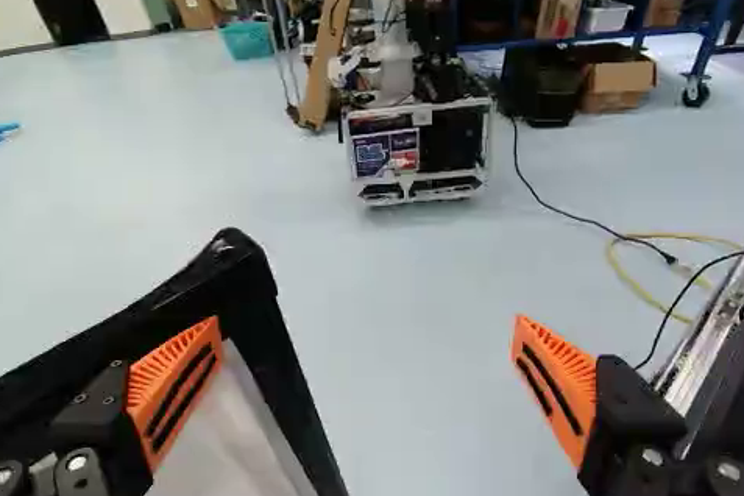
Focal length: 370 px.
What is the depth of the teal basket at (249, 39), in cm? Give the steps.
Real size ~ 46.3 cm
Opposite edges: (225, 43), (268, 37)
Size in the image = sqrt((268 - 225)**2 + (43 - 37)**2) = 43 px
Distance = focal length * real size / size in the image = 370 * 46.3 / 43 = 398.4 cm
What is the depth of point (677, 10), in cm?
204.2
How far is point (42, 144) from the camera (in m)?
2.63
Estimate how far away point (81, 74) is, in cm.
428.8
